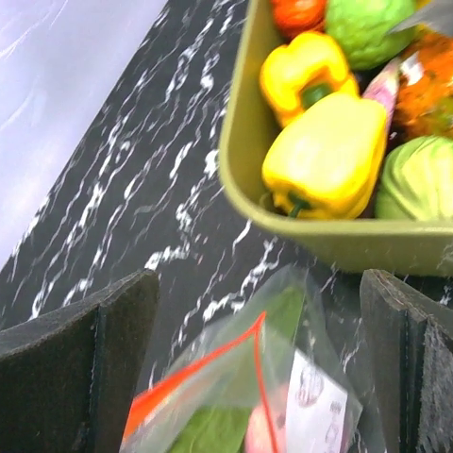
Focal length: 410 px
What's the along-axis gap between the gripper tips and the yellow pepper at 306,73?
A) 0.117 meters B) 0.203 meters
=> B) 0.203 meters
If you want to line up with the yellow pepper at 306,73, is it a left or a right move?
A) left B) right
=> B) right
